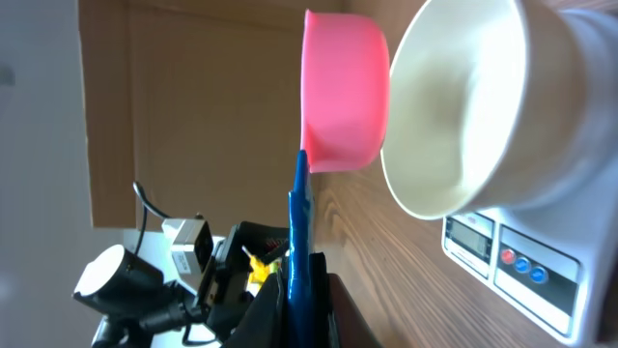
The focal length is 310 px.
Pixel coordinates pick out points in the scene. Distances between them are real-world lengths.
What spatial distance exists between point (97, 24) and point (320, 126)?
3.402ft

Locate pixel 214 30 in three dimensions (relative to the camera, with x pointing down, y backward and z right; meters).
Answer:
(-0.412, -0.897, -0.262)

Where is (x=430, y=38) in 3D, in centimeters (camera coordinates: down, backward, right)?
(-11.4, -26.3, 10.5)

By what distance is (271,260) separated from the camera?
37.7cm

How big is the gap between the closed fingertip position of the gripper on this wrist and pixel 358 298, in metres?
0.581

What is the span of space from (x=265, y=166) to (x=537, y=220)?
33.19 inches

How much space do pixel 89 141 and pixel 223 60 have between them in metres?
0.486

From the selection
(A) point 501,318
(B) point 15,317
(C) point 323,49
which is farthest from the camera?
(B) point 15,317

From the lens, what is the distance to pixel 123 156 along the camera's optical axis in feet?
3.190

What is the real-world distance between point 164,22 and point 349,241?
78.6 cm

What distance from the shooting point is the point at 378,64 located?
0.121 m

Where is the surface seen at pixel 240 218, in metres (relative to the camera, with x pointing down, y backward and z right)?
(0.152, -1.046, -0.216)

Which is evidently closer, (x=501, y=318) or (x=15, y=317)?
(x=501, y=318)

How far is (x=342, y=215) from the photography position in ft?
2.531

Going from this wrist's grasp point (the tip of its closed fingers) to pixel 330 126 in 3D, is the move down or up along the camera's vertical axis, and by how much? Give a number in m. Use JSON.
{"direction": "up", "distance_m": 0.053}

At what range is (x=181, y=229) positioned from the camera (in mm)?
307

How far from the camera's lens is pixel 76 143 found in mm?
2263

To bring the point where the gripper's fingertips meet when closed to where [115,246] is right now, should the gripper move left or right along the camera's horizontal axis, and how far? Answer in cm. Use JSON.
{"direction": "left", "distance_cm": 20.9}

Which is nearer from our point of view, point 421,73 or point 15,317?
point 421,73

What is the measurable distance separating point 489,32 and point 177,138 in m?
0.908

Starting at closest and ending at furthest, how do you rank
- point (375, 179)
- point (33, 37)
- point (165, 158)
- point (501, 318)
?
point (501, 318) → point (375, 179) → point (165, 158) → point (33, 37)

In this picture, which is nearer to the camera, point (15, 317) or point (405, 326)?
point (405, 326)

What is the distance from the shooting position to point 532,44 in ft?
0.485

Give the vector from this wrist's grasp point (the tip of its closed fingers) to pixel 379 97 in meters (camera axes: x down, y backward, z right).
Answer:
(-0.065, -0.027, 0.029)

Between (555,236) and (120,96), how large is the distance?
1.055 metres

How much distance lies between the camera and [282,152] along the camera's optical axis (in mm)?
1002

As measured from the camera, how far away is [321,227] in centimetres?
99.1
